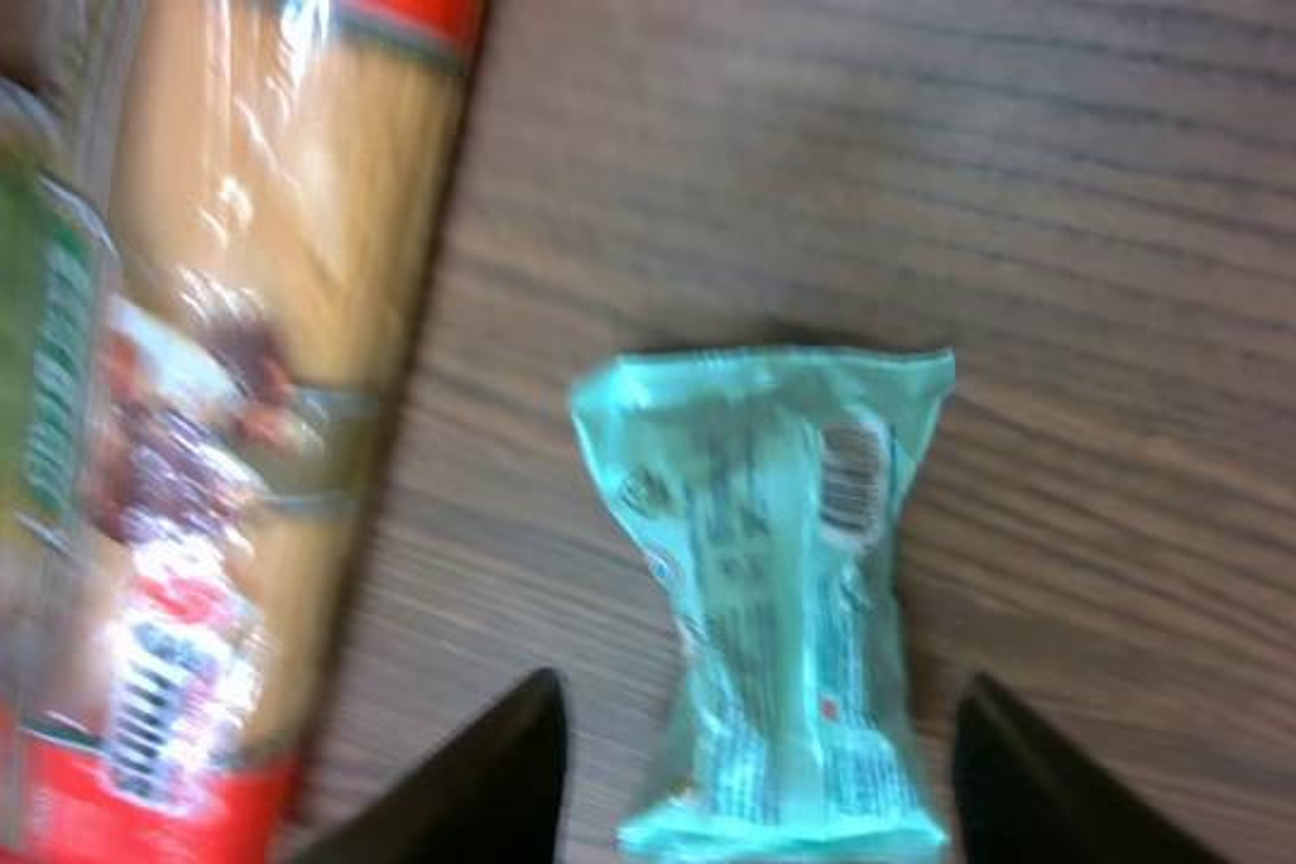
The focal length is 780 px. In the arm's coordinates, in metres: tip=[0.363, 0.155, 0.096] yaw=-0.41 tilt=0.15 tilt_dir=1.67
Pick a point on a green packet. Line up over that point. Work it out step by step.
Green packet: pixel (754, 445)
Going straight down, the gripper lands at: (781, 499)
Gap right in the image ~ -0.006 m
Gap up in the image ~ 0.011 m
Image right, in the arm's axes = (cos(yaw), sin(yaw)) = (cos(-0.41), sin(-0.41)) = (0.917, -0.399)
Image up, in the arm's axes = (-sin(yaw), cos(yaw)) = (0.399, 0.917)
Move = gap right * image right + gap up * image up = -0.006 * (0.917, -0.399) + 0.011 * (0.399, 0.917) = (-0.001, 0.012) m
Target = tip + move = (0.363, 0.155) + (-0.001, 0.012) = (0.362, 0.167) m
Distance to move = sqrt((-0.001)**2 + 0.012**2) = 0.012 m
Lined up already (within 0.02 m)? 0.012 < 0.02, so yes
